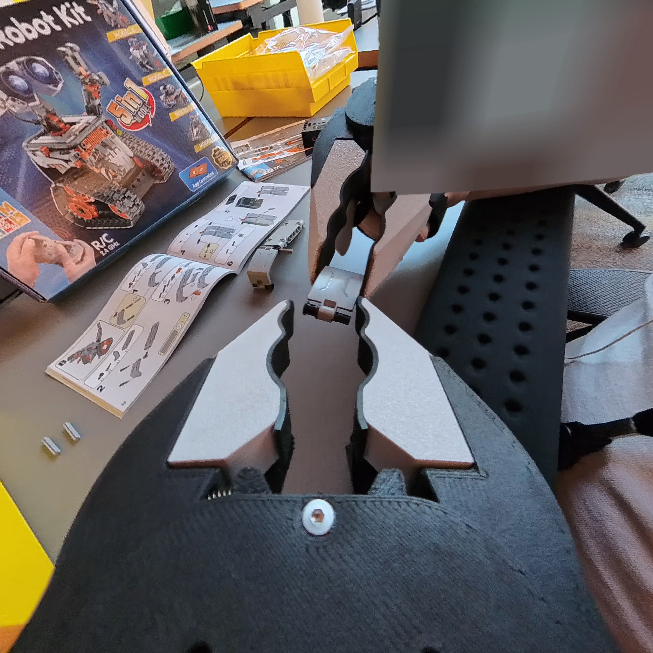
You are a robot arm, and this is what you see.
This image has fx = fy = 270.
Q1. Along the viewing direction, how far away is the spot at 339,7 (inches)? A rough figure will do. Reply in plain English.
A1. Along the camera's viewing axis, the spot at 339,7 is 136 inches out.

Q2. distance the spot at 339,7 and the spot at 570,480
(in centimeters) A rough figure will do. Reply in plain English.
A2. The spot at 570,480 lies at a distance from the spot at 339,7 of about 526 centimeters.

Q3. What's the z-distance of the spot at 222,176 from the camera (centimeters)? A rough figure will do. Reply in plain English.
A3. In this image, the depth of the spot at 222,176 is roughly 42 centimeters.

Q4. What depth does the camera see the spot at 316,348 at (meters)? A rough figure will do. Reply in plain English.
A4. The spot at 316,348 sits 0.24 meters from the camera.

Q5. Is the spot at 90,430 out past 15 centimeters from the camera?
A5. yep

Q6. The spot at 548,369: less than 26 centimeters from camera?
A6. yep

